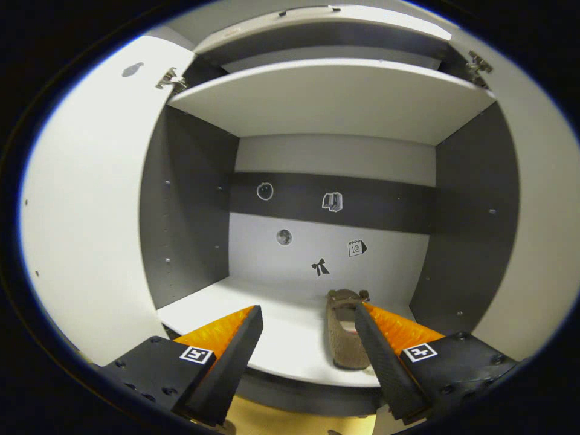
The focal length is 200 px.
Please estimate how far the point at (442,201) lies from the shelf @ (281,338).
A straight line from the point at (442,201) to the shelf @ (281,338) would be 41.4cm long.
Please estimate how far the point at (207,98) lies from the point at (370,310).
A straight line from the point at (207,98) to the point at (370,310) would be 41.1cm long.
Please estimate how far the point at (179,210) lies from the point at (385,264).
A straight line from the point at (179,210) to the point at (385,264) would be 44.6cm long.
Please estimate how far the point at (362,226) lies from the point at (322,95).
A straight line from the point at (362,226) to the point at (322,95) would be 29.9cm long.
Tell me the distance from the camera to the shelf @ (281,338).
From the lens, the shelf @ (281,338) is about 26.6cm away.
